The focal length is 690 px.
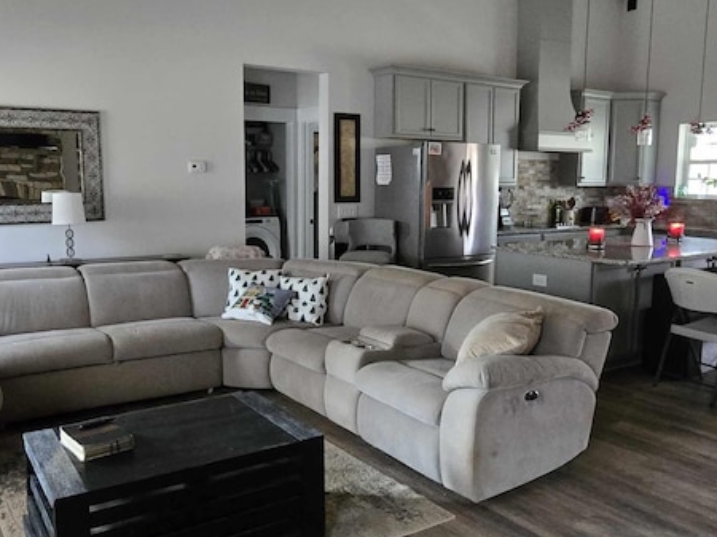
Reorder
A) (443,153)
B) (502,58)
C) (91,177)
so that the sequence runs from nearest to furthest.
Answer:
(91,177) < (443,153) < (502,58)

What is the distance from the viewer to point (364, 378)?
3565mm

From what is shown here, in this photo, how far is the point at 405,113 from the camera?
676 centimetres

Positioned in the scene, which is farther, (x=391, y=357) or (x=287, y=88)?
(x=287, y=88)

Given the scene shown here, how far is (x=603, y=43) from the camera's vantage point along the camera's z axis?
8.77 metres

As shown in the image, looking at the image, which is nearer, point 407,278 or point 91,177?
point 407,278

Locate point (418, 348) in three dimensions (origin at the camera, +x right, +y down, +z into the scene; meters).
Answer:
(0.33, 0.44, 3.87)

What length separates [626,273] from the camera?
500 cm

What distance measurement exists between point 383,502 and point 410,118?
14.7 feet

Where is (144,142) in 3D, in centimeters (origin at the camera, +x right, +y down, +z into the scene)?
(-175, -103, 560)

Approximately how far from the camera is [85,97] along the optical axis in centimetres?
530

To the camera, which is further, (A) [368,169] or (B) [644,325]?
(A) [368,169]

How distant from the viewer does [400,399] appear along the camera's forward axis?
333 cm

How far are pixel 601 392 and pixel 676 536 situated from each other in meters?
1.90

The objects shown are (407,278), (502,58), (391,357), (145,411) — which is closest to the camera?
(145,411)

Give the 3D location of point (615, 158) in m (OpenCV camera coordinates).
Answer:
(3.18, -1.36, 8.60)

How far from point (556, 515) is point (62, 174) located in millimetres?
4241

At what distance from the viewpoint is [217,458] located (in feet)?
8.26

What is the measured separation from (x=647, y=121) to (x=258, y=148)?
390 centimetres

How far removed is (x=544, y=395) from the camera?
10.6ft

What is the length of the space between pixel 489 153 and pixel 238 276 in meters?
3.12

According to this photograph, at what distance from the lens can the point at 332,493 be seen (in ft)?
10.5

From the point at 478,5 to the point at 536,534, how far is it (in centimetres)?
610
